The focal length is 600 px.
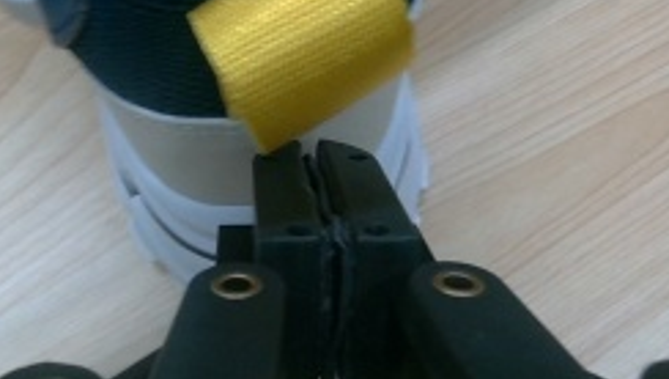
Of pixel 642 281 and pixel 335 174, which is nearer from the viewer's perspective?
pixel 335 174

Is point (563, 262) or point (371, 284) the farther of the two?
point (563, 262)

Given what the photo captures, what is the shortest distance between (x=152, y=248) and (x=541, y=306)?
0.10 metres

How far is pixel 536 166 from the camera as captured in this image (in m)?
0.17

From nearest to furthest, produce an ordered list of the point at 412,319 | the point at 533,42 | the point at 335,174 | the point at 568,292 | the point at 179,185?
the point at 412,319, the point at 335,174, the point at 179,185, the point at 568,292, the point at 533,42

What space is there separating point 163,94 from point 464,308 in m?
0.07

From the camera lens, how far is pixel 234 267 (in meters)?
0.08

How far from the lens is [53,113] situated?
171 mm

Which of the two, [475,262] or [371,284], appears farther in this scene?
[475,262]

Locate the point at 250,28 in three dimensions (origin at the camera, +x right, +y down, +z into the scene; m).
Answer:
(-0.015, -0.028, 0.102)

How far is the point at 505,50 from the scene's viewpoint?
0.600 ft

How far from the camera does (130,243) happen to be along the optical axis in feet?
0.51

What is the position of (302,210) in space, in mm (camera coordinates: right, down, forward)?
(-5, 3, 90)

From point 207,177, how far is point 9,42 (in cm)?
10.6

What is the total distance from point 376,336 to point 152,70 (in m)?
0.07

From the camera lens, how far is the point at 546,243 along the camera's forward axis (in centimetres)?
16.1

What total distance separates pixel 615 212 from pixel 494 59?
0.179 ft

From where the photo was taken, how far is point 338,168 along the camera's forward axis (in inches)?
4.13

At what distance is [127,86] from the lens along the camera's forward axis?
115mm

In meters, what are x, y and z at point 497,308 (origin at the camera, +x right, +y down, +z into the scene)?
(0.020, 0.015, 0.075)

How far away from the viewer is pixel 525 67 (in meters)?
0.18

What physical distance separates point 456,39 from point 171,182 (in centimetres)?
10.0

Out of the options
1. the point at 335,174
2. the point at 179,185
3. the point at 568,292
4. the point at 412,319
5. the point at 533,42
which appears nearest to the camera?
the point at 412,319
